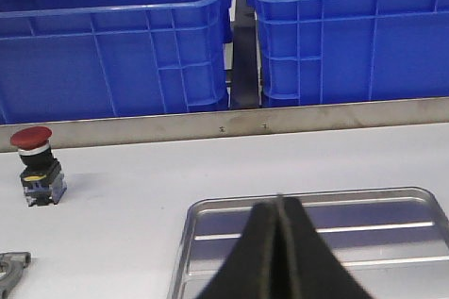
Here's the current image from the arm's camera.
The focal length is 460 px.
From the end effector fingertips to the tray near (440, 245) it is 329 mm.
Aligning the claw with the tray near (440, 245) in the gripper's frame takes 142 mm right and 179 mm down.
